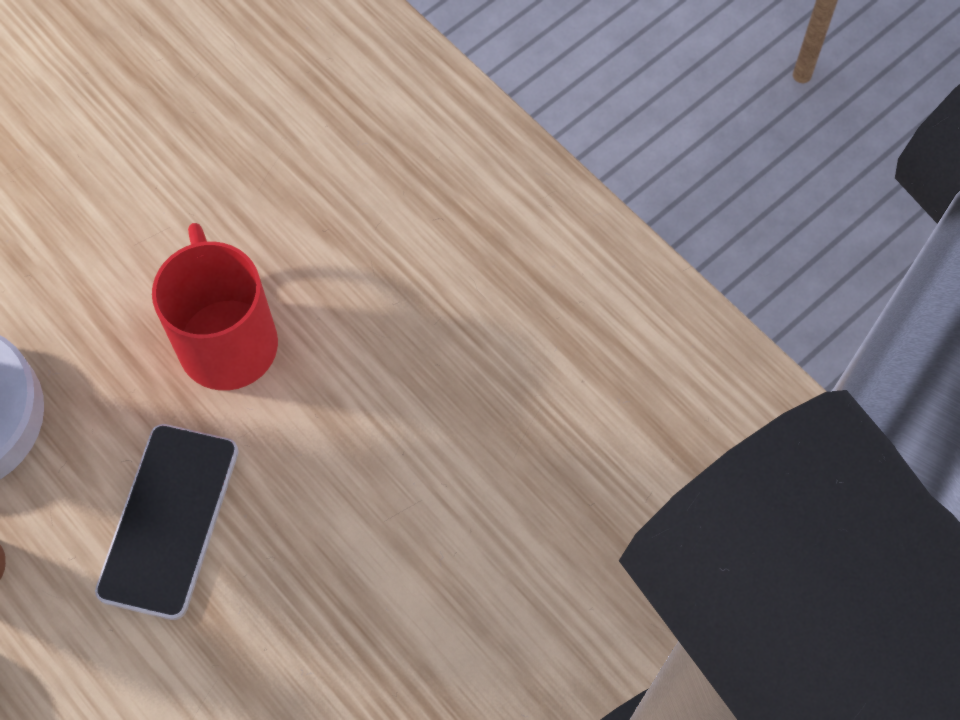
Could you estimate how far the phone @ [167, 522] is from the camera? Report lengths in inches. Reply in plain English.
The phone @ [167, 522] sits about 43 inches away.
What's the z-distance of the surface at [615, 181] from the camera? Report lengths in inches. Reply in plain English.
Depth: 82 inches.
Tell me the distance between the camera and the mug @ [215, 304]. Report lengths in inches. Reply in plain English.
It's roughly 46 inches from the lens.
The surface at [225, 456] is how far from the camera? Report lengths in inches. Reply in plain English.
44 inches.
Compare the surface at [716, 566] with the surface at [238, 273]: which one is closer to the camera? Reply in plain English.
It's the surface at [716, 566].
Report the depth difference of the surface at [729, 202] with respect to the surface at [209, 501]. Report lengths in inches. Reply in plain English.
Roughly 38 inches.
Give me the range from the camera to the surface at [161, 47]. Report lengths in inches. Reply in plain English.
50 inches.
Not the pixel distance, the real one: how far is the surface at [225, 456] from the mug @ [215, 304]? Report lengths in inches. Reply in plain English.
Estimated: 5 inches.
